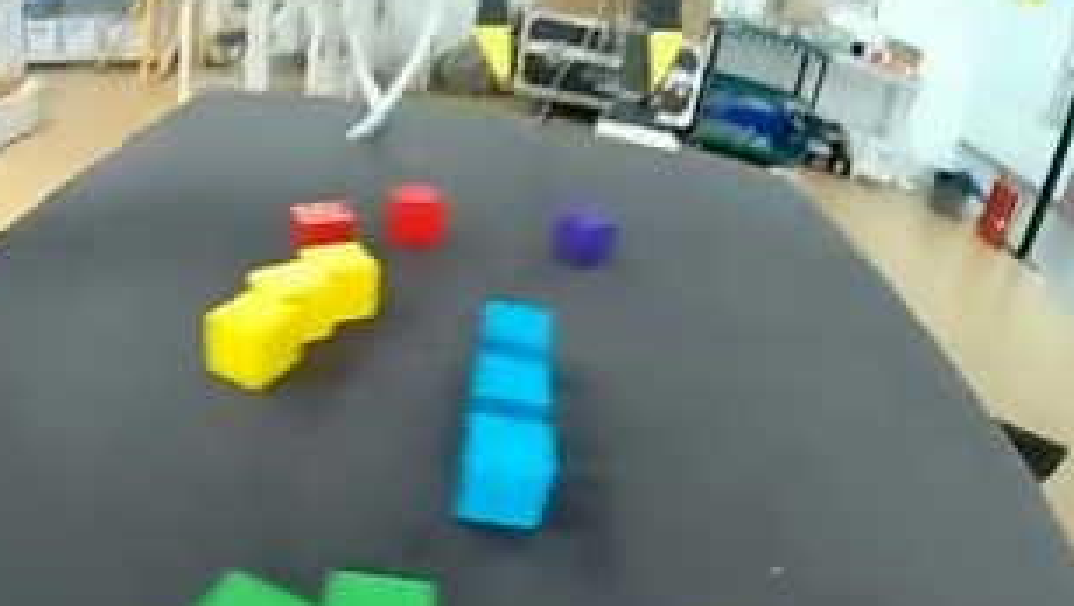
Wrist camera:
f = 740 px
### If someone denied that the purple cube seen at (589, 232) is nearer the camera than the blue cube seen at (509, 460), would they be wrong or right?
Right

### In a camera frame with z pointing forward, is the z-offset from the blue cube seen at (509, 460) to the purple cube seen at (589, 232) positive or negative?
Positive

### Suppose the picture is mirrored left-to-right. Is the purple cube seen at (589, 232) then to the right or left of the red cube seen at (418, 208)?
Left

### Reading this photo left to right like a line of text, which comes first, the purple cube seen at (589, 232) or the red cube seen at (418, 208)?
The red cube

